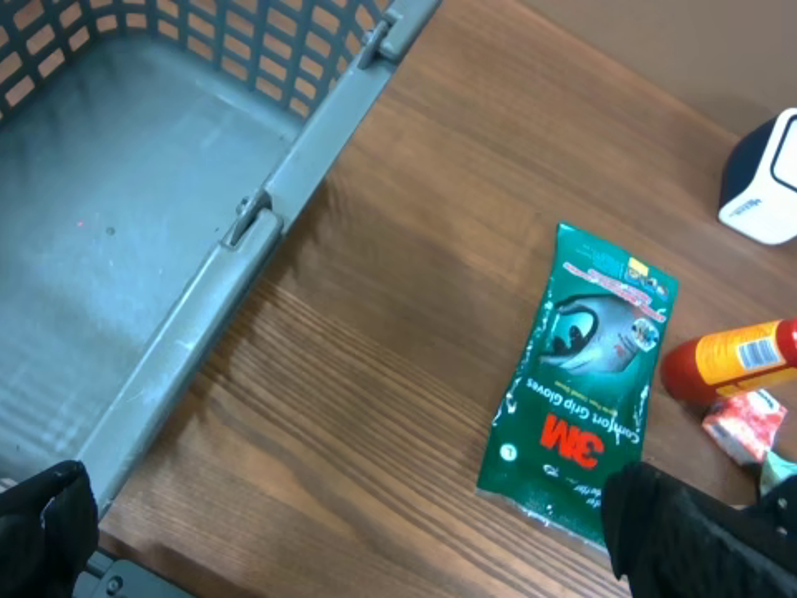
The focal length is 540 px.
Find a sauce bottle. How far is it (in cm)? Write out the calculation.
Pixel: (741, 359)
Opposite edges: (766, 322), (784, 381)
Span in pixels = √((784 − 766)² + (381 − 322)²) = 62 px
Real span ≈ 4.9 cm
Distance from the camera = focal length × real span ÷ span in pixels = 540 × 4.9 ÷ 62 = 42.7 cm
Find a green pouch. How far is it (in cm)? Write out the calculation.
Pixel: (572, 417)
Opposite edges: (520, 362), (646, 405)
Span in pixels = √((646 − 520)² + (405 − 362)²) = 133 px
Real span ≈ 12.6 cm
Distance from the camera = focal length × real span ÷ span in pixels = 540 × 12.6 ÷ 133 = 51.2 cm
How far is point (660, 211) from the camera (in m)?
0.61
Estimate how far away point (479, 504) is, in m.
0.45
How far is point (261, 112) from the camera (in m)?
0.49
